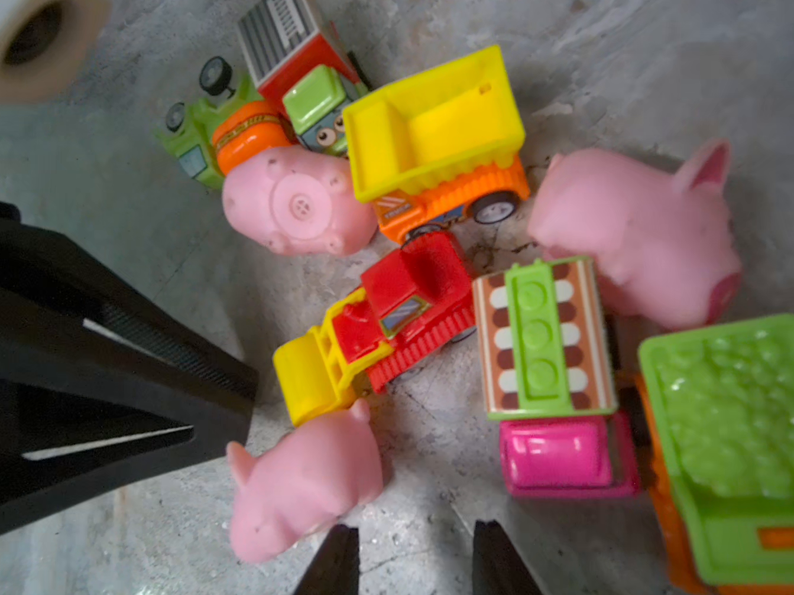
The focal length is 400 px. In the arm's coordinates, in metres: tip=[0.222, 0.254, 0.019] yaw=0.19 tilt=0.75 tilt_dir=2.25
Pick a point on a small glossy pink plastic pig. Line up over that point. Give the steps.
Small glossy pink plastic pig: pixel (302, 481)
Where the gripper would land: (434, 521)
Gap right in the picture: about -0.027 m
Gap up in the picture: about 0.011 m
Picture right, in the arm's axes = (cos(yaw), sin(yaw)) = (cos(0.19), sin(0.19)) = (0.982, 0.189)
Picture up, in the arm's axes = (-sin(yaw), cos(yaw)) = (-0.189, 0.982)
Move = gap right * picture right + gap up * picture up = -0.027 * (0.982, 0.189) + 0.011 * (-0.189, 0.982) = (-0.029, 0.006) m
Goal = tip + move = (0.222, 0.254) + (-0.029, 0.006) = (0.193, 0.260) m
Length of the move = sqrt((-0.029)^2 + 0.006^2) = 0.030 m
Lined up already (within 0.02 m)? 0.030 >= 0.02, so no
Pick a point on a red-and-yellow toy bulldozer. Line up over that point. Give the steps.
Red-and-yellow toy bulldozer: pixel (407, 301)
Where the gripper would land: (434, 521)
Gap right in the picture: about 0.003 m
Gap up in the picture: about 0.053 m
Picture right, in the arm's axes = (cos(yaw), sin(yaw)) = (cos(0.19), sin(0.19)) = (0.982, 0.189)
Picture up, in the arm's axes = (-sin(yaw), cos(yaw)) = (-0.189, 0.982)
Move = gap right * picture right + gap up * picture up = 0.003 * (0.982, 0.189) + 0.053 * (-0.189, 0.982) = (-0.007, 0.053) m
Goal = tip + move = (0.222, 0.254) + (-0.007, 0.053) = (0.215, 0.307) m
Length of the move = sqrt((-0.007)^2 + 0.053^2) = 0.053 m
Lined up already (within 0.02 m)? 0.053 >= 0.02, so no
